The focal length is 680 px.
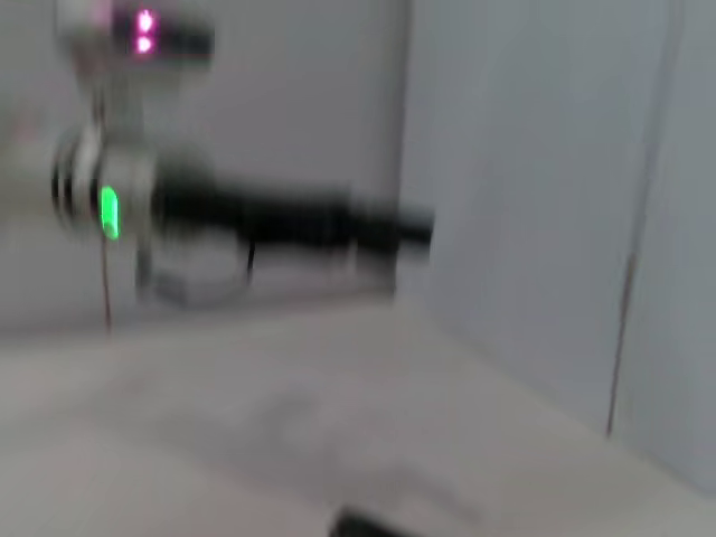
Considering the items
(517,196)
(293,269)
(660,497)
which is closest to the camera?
(660,497)

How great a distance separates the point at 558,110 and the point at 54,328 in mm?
599

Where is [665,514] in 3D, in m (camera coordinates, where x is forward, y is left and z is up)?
(0.473, -0.207, -0.169)

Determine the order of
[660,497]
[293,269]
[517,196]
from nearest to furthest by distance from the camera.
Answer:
[660,497], [517,196], [293,269]

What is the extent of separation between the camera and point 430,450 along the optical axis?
22.51 inches

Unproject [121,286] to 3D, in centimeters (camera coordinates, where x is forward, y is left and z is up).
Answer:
(81.2, 29.1, -2.0)

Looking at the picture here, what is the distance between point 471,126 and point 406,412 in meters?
0.333

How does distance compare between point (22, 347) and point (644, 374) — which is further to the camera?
point (22, 347)

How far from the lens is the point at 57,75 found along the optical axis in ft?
2.394

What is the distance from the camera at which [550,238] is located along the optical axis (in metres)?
0.622

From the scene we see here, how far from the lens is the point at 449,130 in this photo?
2.655ft

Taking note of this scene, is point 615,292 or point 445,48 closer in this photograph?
point 615,292

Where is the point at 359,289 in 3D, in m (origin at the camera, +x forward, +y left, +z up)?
(0.964, 0.008, -0.027)

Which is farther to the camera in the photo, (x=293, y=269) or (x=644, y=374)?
(x=293, y=269)

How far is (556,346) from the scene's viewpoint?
2.029 ft

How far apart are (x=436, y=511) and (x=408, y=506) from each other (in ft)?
0.069

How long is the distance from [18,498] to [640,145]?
20.96 inches

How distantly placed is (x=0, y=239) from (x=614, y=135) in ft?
2.066

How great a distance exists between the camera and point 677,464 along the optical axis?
1.663 feet

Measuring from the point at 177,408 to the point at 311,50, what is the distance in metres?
0.468

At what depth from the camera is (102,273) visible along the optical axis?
79.8cm

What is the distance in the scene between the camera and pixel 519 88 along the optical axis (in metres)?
0.666

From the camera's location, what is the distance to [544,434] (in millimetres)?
587
